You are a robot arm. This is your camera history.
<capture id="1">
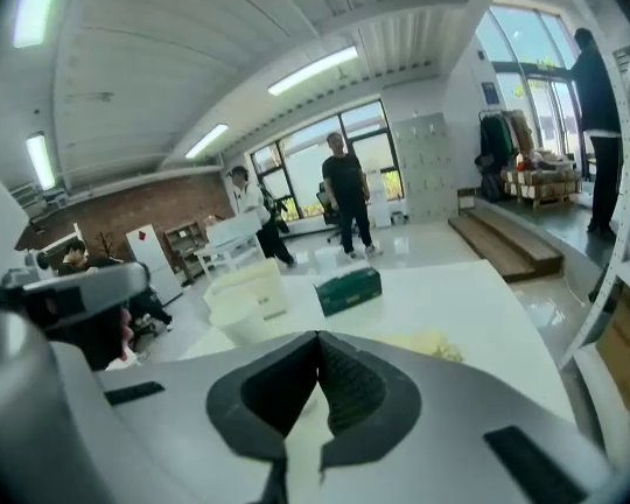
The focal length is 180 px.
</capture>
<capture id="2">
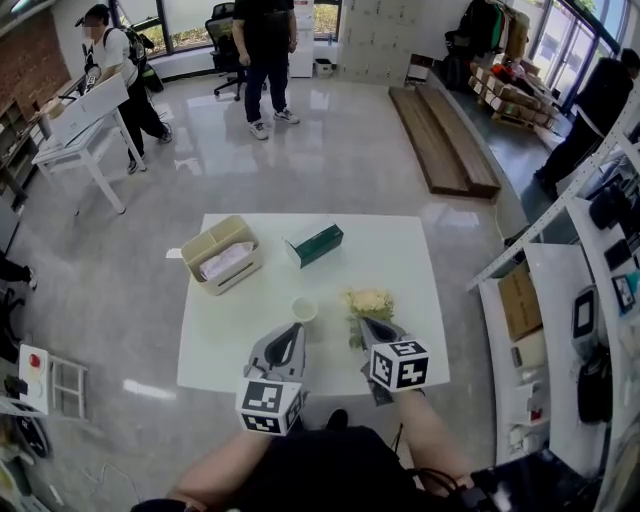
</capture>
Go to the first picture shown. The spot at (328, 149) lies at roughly 11.7 feet from the camera.
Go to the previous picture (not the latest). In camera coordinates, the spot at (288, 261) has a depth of 8.8 feet.
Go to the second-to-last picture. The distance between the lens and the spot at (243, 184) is 6.9 feet.
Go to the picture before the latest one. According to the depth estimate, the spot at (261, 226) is 7.5 feet from the camera.
